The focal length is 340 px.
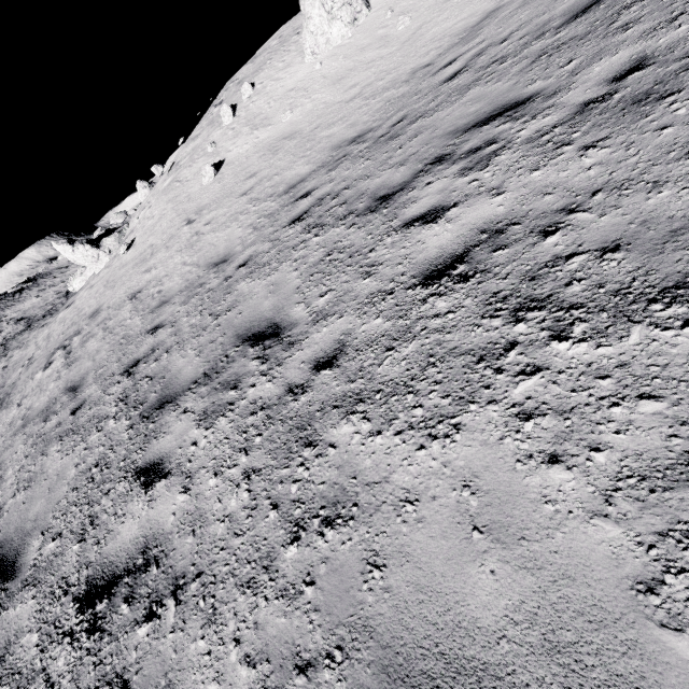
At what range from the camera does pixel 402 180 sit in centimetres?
486

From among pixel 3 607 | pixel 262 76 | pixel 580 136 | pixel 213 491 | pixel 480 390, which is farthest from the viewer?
pixel 262 76

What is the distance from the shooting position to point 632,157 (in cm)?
266

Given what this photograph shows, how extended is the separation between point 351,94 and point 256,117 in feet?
16.1

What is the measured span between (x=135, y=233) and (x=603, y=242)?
19198 millimetres

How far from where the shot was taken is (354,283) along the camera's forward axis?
12.7ft

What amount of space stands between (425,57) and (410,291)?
8661 millimetres

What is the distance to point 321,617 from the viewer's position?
1845mm

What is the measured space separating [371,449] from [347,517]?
0.45m

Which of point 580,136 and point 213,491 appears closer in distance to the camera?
point 213,491

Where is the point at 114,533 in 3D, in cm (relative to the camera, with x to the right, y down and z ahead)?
(-225, 185, 337)

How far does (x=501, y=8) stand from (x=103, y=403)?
11515mm

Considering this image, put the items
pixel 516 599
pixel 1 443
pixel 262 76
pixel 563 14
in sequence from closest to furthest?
pixel 516 599 < pixel 563 14 < pixel 1 443 < pixel 262 76

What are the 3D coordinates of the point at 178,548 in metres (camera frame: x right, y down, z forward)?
(-1.35, 1.66, 2.79)

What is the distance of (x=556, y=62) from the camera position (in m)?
4.45

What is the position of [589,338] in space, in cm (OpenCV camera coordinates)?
(139, -3, 195)

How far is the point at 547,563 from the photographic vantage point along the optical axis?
145 cm

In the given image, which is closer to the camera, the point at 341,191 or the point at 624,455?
the point at 624,455

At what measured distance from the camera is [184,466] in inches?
136

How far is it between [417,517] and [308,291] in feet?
10.2

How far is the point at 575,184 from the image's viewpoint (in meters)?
2.85

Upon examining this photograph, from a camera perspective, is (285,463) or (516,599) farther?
(285,463)

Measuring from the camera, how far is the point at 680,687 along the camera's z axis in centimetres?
108
